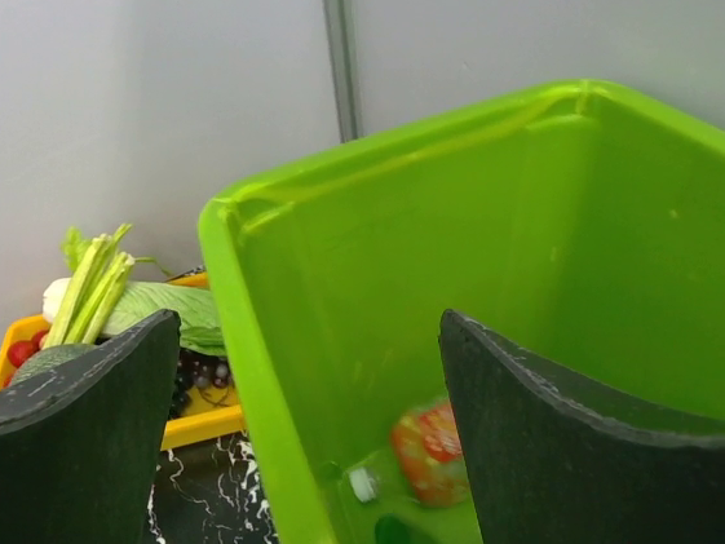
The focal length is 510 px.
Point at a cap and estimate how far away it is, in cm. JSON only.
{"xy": [365, 483], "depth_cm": 51.0}
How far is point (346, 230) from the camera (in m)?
0.354
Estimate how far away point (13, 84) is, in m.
0.576
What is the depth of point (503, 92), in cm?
46.5
